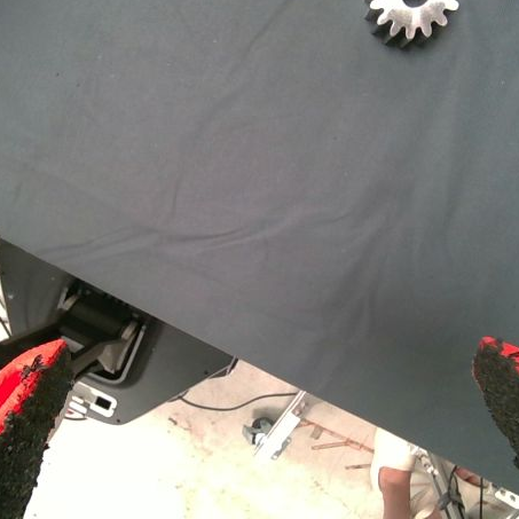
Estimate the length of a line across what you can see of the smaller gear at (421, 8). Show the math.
Real span ≈ 4.9 cm
Endpoints: (370, 8), (457, 8)
Span in the image = 457 - 370 = 87 px
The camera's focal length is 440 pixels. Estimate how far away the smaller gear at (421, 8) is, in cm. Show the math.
Distance = focal length * real span / span in the image = 440 * 4.9 / 87 = 24.8 cm
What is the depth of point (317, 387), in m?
0.350
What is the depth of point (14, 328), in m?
1.017
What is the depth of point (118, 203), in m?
0.335
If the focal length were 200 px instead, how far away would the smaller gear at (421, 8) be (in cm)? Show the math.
Distance = focal length * real span / span in the image = 200 * 4.9 / 87 = 11.3 cm
